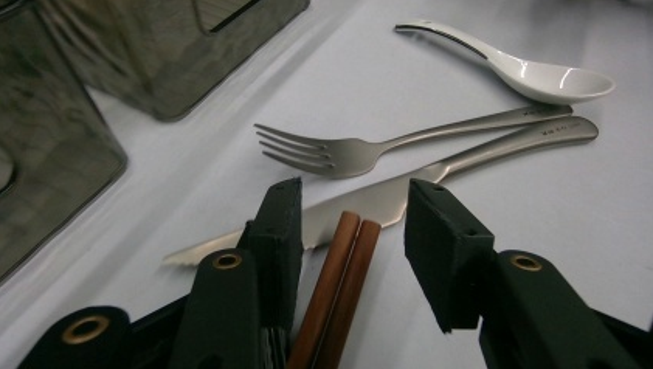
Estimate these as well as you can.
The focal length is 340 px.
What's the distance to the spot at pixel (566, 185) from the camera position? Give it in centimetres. Depth: 17.5 cm.
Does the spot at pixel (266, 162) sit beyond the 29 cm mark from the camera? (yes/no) no
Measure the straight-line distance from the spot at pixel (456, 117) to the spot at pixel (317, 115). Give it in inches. approx 3.2 in
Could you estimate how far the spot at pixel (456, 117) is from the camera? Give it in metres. Around 0.196 m.
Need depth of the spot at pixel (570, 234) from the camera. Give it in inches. About 6.2 in from the camera.
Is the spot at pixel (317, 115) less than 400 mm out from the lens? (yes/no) yes
